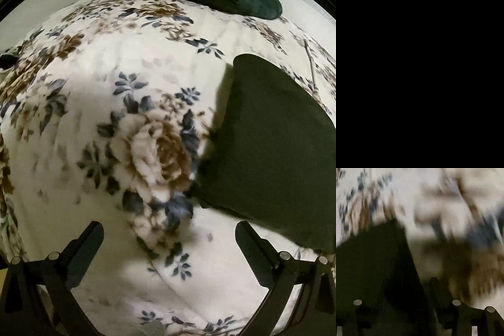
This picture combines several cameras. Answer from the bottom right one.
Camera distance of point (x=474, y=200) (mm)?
It's roughly 141 millimetres from the lens.
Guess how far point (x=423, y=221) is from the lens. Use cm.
Its depth is about 17.2 centimetres.
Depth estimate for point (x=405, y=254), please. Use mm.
About 181 millimetres from the camera.
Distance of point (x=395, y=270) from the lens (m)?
Depth: 0.178 metres.
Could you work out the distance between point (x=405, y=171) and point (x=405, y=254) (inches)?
I get 5.8 inches.
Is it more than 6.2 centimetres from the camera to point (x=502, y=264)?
Yes.
